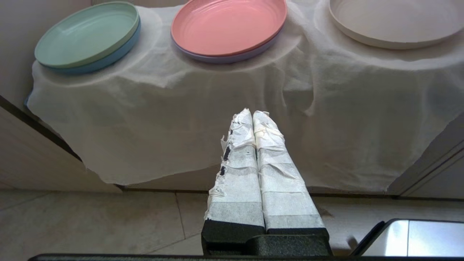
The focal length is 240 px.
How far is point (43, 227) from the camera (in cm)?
80.2
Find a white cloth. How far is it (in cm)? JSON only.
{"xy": [361, 100], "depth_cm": 34.6}
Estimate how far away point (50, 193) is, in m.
0.872
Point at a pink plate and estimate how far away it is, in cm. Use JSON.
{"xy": [221, 27], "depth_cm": 41.7}
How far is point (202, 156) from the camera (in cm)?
44.8
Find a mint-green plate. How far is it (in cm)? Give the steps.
Position in the image: (95, 30)
Edge pixels: (37, 59), (137, 12)
Span in the image = √((137 − 37)² + (59 − 12)²) = 110 px
Real span ≈ 19.7 cm
Depth = focal length × real span ÷ span in the image = 240 × 19.7 ÷ 110 = 43.0 cm
